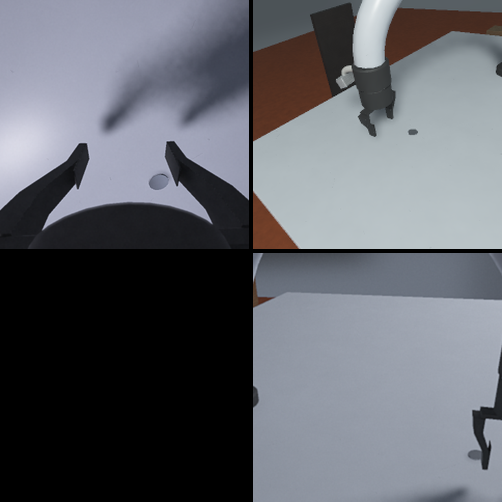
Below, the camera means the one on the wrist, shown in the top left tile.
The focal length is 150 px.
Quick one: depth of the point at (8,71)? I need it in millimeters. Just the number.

111

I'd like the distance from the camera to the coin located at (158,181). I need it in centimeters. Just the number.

16.2

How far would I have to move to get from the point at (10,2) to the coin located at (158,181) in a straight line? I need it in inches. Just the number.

7.6

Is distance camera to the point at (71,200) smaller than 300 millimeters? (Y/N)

Y.

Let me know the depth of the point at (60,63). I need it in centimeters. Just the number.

11.1

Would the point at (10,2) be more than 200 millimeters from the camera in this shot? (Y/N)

N.

